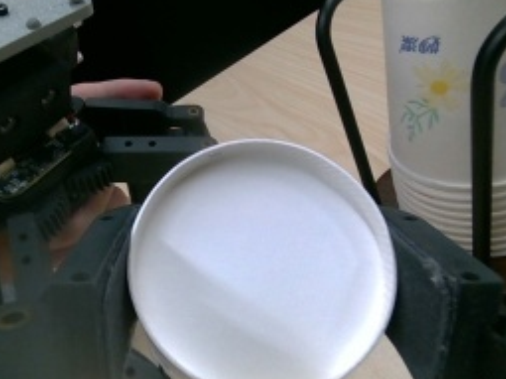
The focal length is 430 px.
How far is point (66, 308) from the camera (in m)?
0.07
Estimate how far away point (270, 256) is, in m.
0.08
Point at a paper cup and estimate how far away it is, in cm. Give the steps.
Pixel: (264, 276)
Edges: (147, 334), (376, 208)
Span in the image = √((376 - 147)² + (334 - 208)²) = 261 px
Physical span ≈ 5.0 cm
Depth = focal length × physical span / span in the image = 430 × 5.0 / 261 = 8.2 cm
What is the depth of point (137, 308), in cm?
7.9
